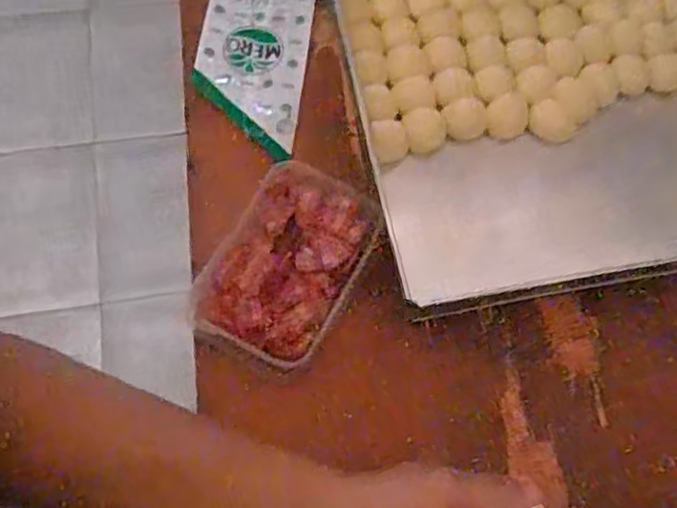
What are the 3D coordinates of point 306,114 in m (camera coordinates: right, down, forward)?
(-0.032, -0.140, 0.675)

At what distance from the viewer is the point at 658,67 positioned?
708 mm

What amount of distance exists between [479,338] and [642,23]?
1.342ft

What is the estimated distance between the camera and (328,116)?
67.4 cm

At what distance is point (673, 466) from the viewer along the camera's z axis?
567mm

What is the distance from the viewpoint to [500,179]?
2.216 ft

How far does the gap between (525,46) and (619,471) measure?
427 millimetres

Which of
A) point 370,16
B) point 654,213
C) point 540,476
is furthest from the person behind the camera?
point 370,16

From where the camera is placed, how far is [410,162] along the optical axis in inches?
26.69

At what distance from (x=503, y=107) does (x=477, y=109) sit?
27mm

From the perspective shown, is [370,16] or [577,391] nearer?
[577,391]

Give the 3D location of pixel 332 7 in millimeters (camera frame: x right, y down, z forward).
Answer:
(-6, -264, 721)

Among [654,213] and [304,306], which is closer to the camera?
[304,306]

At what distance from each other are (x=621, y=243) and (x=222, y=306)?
1.251 feet

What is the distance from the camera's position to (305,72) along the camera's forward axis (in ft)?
2.285

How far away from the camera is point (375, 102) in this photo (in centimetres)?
68.2

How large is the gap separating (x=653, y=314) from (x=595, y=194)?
13.5cm

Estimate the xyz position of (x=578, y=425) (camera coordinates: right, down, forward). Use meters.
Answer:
(0.210, 0.150, 0.584)

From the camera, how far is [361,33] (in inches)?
27.68

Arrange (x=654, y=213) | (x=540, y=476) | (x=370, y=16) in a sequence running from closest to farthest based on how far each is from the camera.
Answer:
(x=540, y=476) < (x=654, y=213) < (x=370, y=16)

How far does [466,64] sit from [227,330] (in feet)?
1.196

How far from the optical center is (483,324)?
58.5 centimetres
